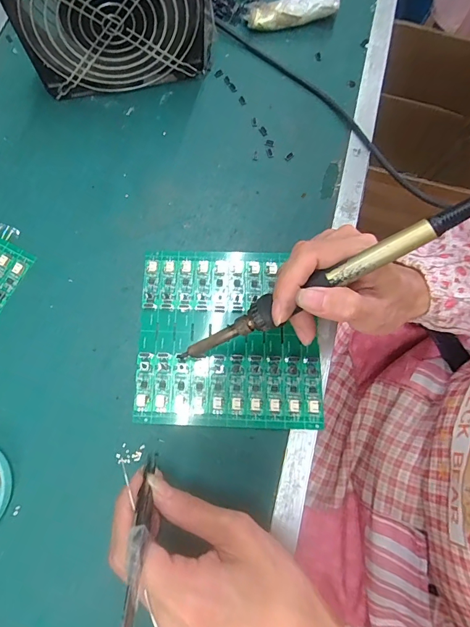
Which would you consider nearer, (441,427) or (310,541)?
(441,427)

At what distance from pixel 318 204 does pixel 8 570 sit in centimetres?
35.6

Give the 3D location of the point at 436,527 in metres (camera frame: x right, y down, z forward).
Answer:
(0.147, 0.155, 0.326)

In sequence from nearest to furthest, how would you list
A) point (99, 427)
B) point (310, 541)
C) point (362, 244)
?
point (362, 244)
point (99, 427)
point (310, 541)

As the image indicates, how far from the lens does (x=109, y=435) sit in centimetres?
29.3

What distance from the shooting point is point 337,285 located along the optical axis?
0.240 m

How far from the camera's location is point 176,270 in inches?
12.56

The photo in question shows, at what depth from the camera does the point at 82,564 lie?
0.280 meters

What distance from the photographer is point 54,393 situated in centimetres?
29.5

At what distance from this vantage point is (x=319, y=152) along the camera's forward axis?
0.351 m

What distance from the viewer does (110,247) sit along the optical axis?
32.0cm

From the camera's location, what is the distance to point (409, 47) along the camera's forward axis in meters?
0.795

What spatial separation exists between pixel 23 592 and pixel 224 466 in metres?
0.154

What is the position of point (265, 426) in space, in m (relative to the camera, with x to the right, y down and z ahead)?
(0.020, 0.080, 0.302)

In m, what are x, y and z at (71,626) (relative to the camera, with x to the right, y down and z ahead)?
(-0.108, 0.200, 0.271)

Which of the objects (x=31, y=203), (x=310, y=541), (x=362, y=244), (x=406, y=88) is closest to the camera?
(x=362, y=244)

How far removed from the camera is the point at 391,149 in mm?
1109

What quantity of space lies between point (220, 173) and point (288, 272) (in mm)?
153

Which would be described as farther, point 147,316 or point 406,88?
point 406,88

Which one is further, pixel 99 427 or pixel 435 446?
pixel 435 446

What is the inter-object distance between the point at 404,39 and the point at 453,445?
0.836 meters

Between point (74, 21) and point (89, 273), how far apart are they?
197 millimetres

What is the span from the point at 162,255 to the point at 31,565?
235mm
